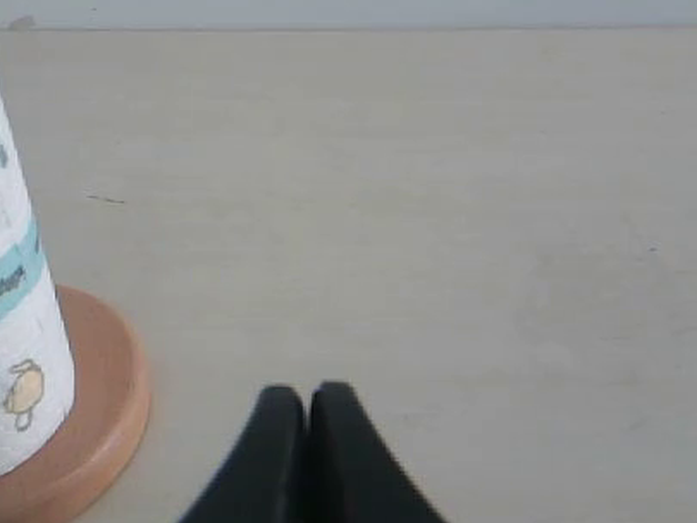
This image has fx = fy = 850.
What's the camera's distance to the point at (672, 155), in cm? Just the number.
51.2
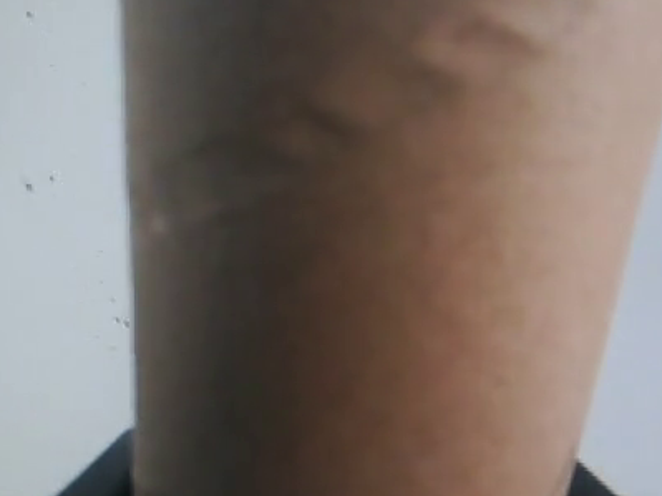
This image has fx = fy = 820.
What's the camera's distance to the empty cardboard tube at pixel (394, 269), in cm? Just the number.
6.4
